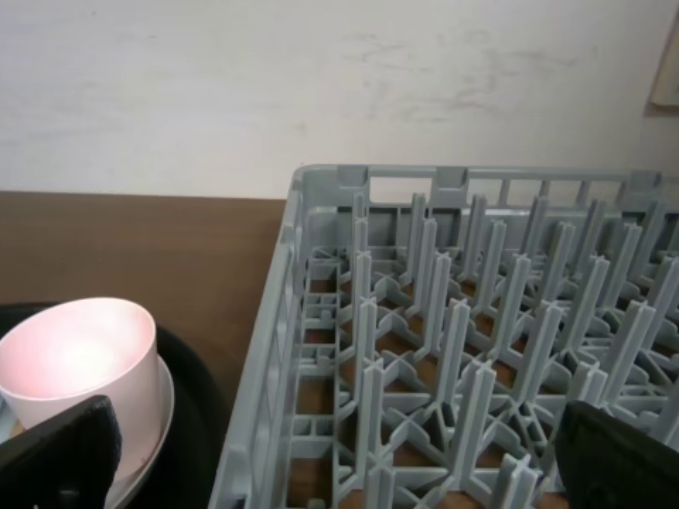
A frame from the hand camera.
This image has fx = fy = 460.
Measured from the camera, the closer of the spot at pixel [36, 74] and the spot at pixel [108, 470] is the spot at pixel [108, 470].
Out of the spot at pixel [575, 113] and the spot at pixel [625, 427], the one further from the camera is the spot at pixel [575, 113].
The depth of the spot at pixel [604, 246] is 430 mm.
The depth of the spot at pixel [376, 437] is 240 mm.
